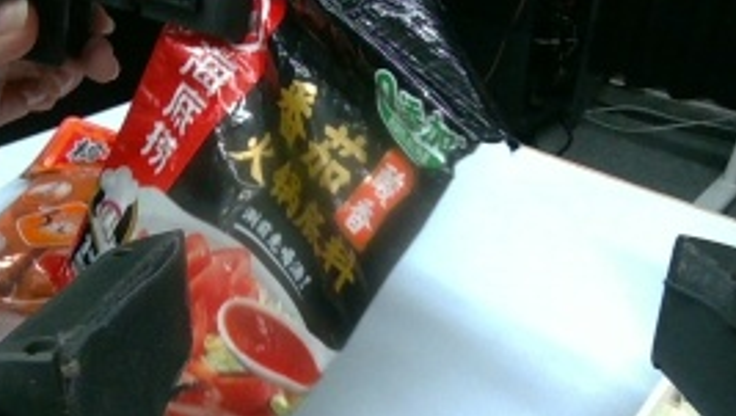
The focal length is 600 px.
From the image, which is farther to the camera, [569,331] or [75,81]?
[569,331]

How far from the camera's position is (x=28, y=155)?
1.824 ft

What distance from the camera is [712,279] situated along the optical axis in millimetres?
78

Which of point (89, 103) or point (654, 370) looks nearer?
point (654, 370)

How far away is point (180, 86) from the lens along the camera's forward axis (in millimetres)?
245

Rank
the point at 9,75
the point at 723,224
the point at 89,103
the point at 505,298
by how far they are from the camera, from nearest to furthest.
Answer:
the point at 9,75 < the point at 505,298 < the point at 723,224 < the point at 89,103

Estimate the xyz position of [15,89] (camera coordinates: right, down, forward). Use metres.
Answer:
(-0.161, -0.054, 0.273)

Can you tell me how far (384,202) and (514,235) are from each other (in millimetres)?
269

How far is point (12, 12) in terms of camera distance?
8.56 inches

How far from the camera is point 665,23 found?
2059 millimetres

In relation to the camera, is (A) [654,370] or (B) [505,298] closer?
(A) [654,370]

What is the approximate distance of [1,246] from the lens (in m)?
0.401

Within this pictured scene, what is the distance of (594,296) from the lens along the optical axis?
0.389 m

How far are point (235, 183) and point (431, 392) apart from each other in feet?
0.559

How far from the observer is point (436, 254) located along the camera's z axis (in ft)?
1.406

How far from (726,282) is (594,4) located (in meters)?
1.657

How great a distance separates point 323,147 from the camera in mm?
210

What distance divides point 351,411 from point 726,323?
26.2 centimetres

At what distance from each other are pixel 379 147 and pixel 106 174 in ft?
0.454

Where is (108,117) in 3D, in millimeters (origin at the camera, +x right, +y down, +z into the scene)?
(-274, -96, 635)

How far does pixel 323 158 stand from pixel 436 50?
52mm

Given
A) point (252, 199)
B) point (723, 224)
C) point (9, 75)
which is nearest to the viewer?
point (252, 199)

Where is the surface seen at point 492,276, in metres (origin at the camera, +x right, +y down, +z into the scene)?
(0.084, 0.047, 0.406)
